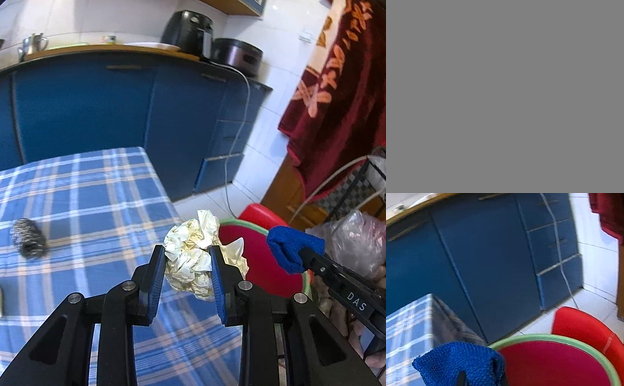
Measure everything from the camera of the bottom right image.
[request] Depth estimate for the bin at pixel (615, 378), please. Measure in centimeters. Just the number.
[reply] 20
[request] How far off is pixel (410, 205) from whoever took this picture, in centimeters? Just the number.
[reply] 96
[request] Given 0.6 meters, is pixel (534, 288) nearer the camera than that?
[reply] no
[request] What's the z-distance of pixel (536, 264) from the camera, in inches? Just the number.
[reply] 38
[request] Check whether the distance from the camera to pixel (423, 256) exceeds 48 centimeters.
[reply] yes
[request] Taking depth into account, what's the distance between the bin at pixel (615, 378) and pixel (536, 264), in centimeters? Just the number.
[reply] 79
